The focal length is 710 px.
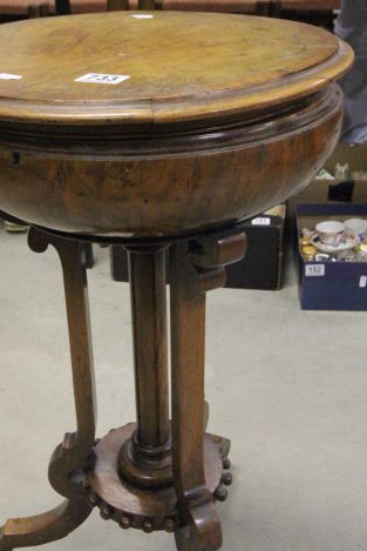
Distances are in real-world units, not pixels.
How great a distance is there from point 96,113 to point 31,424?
3.15ft

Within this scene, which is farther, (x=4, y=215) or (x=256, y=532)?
(x=256, y=532)

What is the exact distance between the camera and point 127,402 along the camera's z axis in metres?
1.47

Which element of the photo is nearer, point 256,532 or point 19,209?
point 19,209

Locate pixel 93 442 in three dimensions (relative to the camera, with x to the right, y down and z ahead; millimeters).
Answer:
(-132, 243, 1025)

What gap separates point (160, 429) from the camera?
1.01 m

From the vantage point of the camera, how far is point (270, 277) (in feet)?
6.09

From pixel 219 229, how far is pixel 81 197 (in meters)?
0.16

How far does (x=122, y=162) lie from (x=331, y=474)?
0.88 m

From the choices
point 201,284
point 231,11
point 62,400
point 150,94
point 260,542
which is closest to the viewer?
point 150,94

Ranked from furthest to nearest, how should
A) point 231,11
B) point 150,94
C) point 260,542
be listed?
1. point 231,11
2. point 260,542
3. point 150,94

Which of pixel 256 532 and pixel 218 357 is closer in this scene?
pixel 256 532

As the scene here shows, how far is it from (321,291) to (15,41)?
112cm

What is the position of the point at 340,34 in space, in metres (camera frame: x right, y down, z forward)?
(0.52, -0.80, 2.41)

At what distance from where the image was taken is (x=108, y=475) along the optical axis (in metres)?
1.02

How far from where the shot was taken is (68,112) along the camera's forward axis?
0.58 metres

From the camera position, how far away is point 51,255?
2077mm

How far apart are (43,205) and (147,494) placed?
503 mm

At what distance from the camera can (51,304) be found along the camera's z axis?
5.98ft

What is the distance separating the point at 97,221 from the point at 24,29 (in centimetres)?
38

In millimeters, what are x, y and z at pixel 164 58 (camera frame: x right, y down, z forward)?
(-19, -217, 717)

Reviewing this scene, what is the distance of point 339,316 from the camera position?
69.1 inches

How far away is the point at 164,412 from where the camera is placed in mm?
1009
